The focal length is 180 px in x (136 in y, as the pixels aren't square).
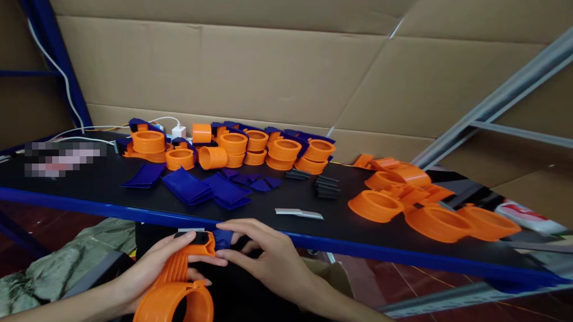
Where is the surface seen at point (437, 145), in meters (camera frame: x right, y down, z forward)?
(0.413, -0.058, 0.740)

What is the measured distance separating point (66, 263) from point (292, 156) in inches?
31.74

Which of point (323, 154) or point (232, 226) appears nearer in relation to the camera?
point (232, 226)

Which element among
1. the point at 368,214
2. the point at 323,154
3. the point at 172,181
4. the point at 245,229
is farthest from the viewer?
the point at 323,154

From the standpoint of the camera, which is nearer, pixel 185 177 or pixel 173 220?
pixel 173 220

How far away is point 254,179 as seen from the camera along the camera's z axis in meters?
0.436

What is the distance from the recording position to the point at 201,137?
41.3 cm

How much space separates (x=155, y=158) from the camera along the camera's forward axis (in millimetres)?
394

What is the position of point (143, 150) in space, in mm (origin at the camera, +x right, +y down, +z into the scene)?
(-323, -37, 339)

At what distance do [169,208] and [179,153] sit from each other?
19.0 centimetres

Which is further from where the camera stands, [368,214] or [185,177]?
[368,214]

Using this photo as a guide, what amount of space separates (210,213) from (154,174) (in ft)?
0.557

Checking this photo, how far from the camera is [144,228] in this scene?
37.8cm

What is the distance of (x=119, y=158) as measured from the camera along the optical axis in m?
0.369

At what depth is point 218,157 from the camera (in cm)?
39.7

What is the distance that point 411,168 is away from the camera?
0.636 meters

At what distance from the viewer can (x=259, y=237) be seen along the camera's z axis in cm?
23.1

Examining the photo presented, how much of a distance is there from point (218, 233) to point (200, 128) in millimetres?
322

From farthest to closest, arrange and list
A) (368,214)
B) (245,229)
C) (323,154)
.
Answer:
1. (323,154)
2. (368,214)
3. (245,229)

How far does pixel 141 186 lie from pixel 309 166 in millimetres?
449

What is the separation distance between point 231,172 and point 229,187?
0.224ft

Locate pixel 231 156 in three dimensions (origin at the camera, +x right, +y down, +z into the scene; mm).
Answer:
(-135, -16, 449)

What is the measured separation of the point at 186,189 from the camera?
320 mm
